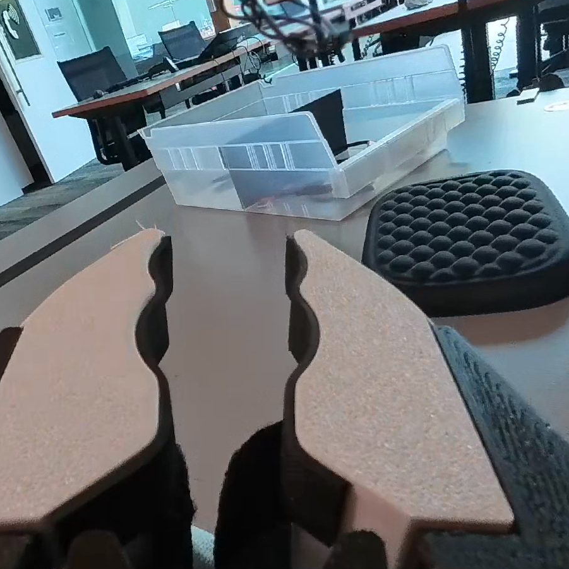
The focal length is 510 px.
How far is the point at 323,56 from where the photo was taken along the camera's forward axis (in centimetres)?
158.4

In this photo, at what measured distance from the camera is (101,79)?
3106 millimetres

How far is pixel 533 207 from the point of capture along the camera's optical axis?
1.135 ft

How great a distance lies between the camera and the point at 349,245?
415 millimetres

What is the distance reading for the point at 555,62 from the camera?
2954 millimetres

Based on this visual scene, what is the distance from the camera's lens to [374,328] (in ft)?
0.313

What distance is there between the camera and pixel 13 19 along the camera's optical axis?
462.8 centimetres

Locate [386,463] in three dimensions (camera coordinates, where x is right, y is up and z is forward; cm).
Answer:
(1.3, -2.4, 7.1)

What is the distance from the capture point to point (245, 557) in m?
0.188

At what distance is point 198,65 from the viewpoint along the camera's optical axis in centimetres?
280.6
